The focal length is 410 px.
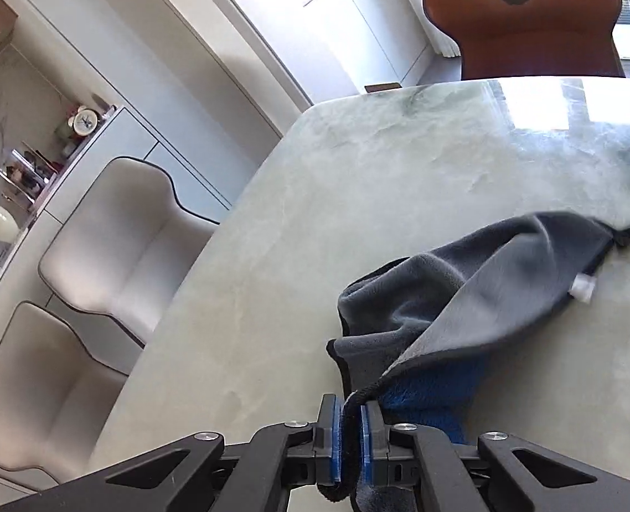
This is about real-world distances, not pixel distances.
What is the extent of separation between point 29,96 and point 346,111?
1272 millimetres

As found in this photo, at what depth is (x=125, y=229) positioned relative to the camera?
3.501 ft

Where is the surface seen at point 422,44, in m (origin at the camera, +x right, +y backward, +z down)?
(0.602, -2.176, -1.278)

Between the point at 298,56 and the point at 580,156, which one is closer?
the point at 580,156

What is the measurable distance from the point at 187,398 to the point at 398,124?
46.9 centimetres

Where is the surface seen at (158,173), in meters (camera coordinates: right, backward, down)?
(-0.437, -1.087, -0.238)

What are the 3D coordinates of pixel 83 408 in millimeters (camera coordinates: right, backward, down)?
(-636, -942, 386)

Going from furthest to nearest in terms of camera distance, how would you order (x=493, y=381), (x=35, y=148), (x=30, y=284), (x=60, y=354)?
(x=35, y=148) > (x=30, y=284) > (x=60, y=354) > (x=493, y=381)

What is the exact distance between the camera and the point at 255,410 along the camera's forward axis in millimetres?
402

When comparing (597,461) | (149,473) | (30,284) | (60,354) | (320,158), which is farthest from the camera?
(30,284)

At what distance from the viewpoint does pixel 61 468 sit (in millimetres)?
873

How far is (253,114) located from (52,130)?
2.572 ft

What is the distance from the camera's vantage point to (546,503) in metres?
0.054

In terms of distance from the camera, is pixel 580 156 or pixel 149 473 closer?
pixel 149 473

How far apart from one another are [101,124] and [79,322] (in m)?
0.628

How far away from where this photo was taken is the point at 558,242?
0.290 meters

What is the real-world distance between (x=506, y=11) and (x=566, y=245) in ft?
2.395

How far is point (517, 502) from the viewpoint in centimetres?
6.1

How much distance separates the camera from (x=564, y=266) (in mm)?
282

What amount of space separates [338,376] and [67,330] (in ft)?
2.755

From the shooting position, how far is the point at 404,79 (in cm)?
206.6

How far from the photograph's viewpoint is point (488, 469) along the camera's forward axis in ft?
0.257

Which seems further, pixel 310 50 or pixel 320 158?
pixel 310 50
